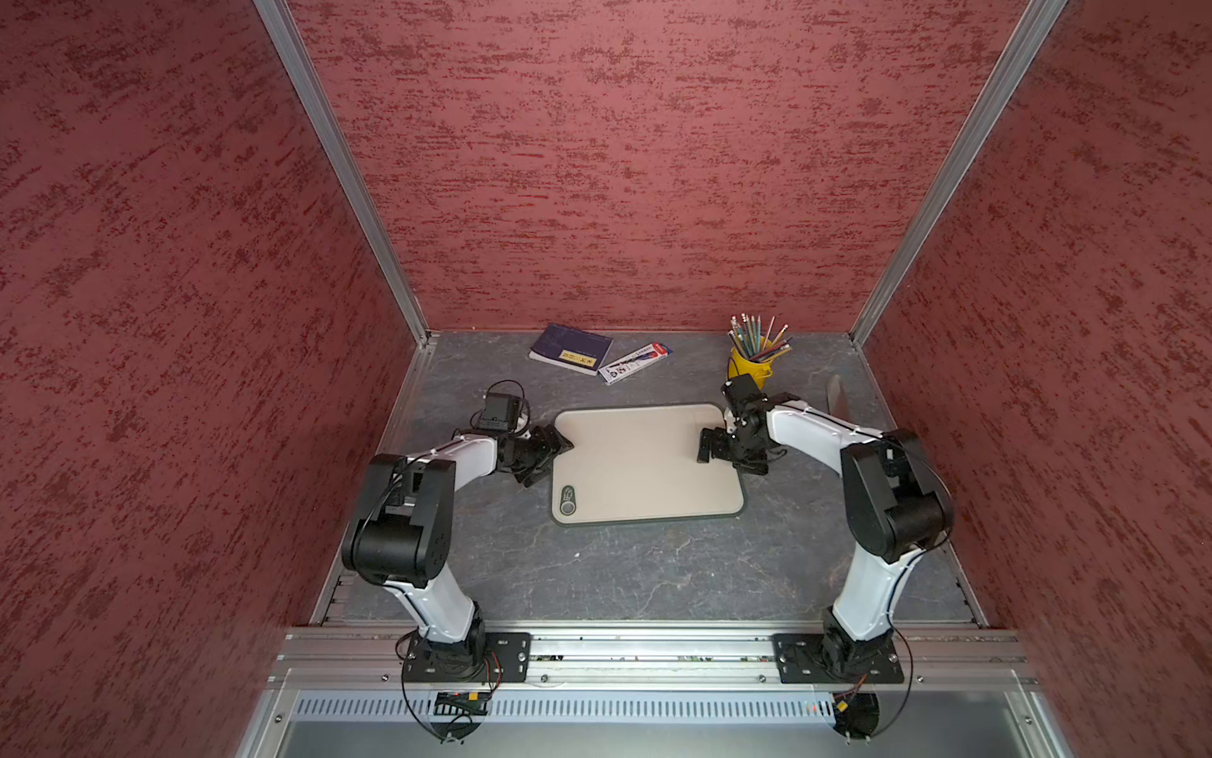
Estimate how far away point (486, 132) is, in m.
0.86
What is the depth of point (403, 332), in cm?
119.4
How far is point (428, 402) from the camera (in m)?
1.09
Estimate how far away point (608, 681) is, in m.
0.75
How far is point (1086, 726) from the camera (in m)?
0.66
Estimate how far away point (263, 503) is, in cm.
72.0
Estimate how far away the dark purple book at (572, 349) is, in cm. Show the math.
True size ≈ 18.9 cm
Opposite edges: (537, 340), (606, 358)
Size in the image = √((606 − 537)² + (358 − 340)²) = 71 px
Focal length ≈ 460 px
Depth = focal length × true size / size in the image = 460 × 18.9 / 71 = 122.5 cm
